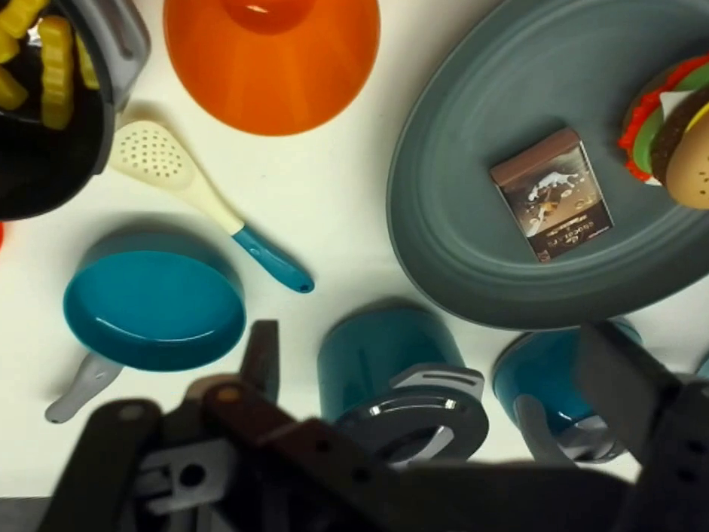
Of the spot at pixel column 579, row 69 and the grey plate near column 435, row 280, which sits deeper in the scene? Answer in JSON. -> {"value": "grey plate near column 435, row 280"}
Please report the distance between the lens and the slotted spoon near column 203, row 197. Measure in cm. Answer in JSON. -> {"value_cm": 31.7}
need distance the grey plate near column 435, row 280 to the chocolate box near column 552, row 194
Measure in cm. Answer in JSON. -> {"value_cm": 8.7}
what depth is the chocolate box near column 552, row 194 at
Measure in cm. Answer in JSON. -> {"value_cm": 32.4}
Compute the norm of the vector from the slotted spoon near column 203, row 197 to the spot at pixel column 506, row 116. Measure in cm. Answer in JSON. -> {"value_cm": 17.6}
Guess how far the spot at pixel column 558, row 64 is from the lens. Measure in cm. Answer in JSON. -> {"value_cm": 29.5}
